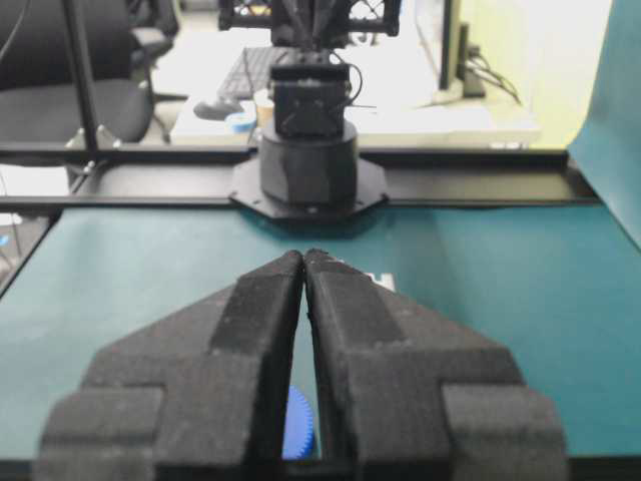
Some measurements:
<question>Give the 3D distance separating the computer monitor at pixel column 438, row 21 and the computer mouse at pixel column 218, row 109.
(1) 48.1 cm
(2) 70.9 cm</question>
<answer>1</answer>
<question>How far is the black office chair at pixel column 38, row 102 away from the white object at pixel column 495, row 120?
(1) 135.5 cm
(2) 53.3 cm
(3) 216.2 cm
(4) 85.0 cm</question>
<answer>1</answer>
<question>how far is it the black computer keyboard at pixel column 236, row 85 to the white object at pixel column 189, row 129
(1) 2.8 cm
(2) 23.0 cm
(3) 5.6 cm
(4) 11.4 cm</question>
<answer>2</answer>
